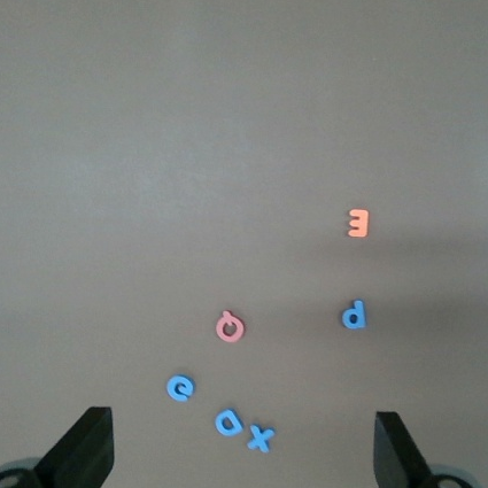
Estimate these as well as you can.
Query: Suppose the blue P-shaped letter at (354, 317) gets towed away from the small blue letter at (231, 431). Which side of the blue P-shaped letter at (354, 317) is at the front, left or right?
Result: Right.
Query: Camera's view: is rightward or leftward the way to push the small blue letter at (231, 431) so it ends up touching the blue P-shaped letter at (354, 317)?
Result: Rightward.
